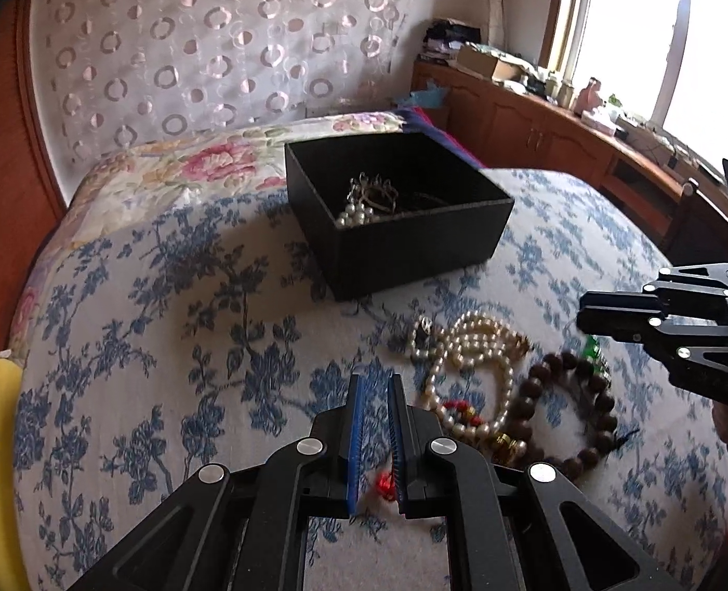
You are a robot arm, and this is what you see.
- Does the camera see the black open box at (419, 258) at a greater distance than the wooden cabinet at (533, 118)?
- no
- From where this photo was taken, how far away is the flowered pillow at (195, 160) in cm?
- approx. 94.7 centimeters
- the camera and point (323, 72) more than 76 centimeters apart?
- yes
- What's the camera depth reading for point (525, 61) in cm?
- approx. 139.9 centimeters
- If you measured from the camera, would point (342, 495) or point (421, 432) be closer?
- point (342, 495)
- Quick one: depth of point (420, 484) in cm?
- approx. 6.7 centimeters
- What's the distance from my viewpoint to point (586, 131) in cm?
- approx. 95.7 centimeters
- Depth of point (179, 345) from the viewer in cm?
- approx. 16.7 centimeters
